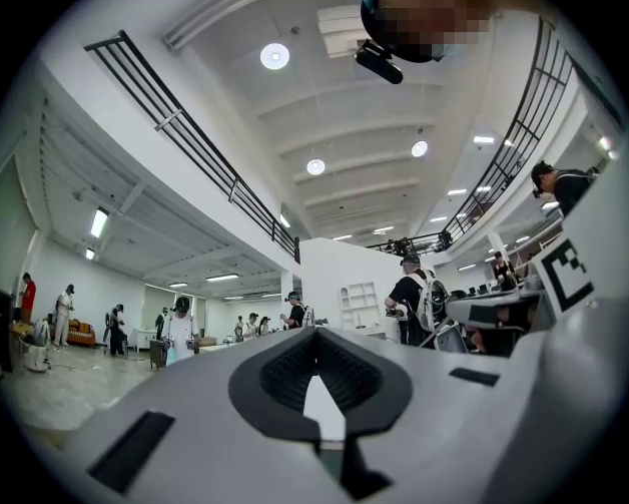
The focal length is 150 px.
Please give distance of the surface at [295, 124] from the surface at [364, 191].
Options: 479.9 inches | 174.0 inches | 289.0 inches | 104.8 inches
174.0 inches
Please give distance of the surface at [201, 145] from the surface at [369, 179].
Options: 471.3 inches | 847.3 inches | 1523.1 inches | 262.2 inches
262.2 inches
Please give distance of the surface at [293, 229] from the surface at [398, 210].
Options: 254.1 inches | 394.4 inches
254.1 inches
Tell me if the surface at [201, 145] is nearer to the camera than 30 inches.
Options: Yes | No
No
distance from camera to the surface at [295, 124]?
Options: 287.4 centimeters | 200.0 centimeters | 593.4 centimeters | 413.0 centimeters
413.0 centimeters
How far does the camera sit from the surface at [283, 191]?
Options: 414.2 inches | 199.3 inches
199.3 inches
